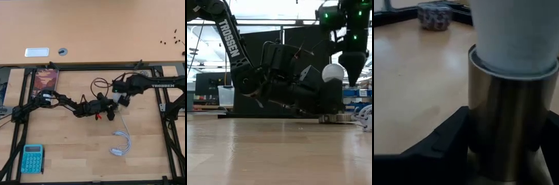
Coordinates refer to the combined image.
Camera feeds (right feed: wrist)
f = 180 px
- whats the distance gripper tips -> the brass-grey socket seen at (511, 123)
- 0.036m
